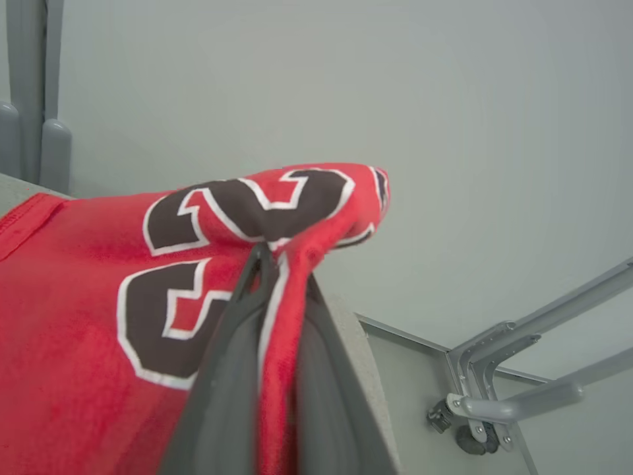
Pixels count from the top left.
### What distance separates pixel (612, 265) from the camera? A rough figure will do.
78 centimeters, roughly.

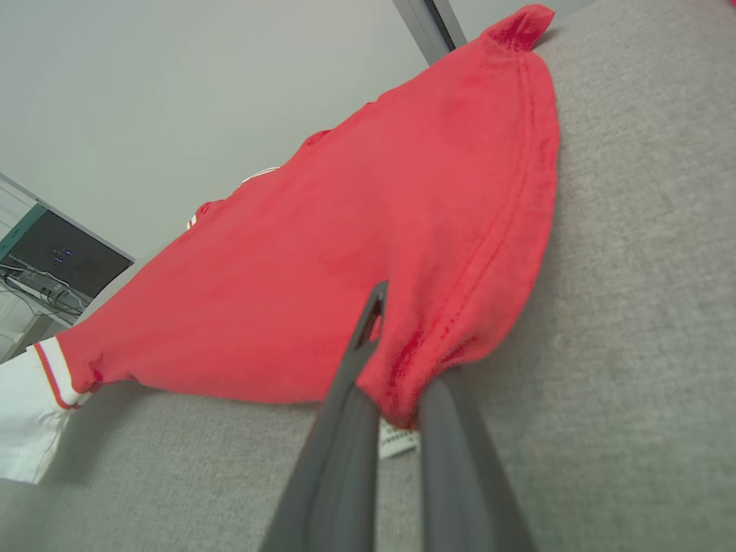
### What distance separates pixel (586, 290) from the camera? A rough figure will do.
11 centimeters, roughly.

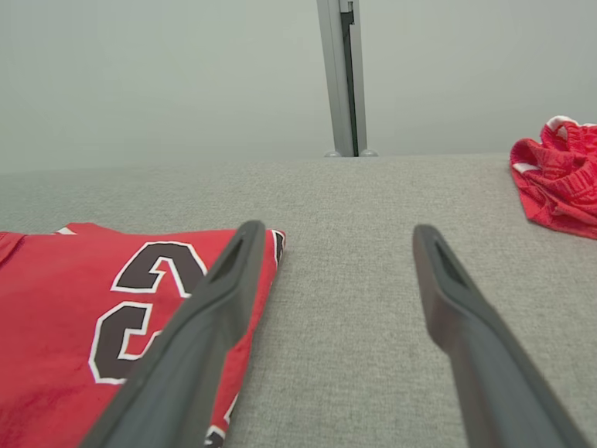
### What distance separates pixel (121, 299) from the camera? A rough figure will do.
22 centimeters, roughly.

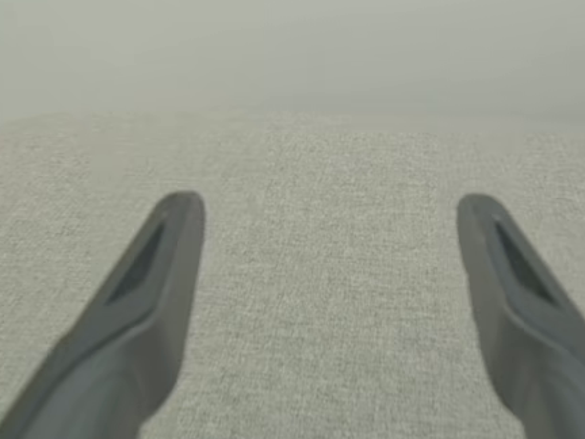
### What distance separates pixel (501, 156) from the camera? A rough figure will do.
38 centimeters, roughly.

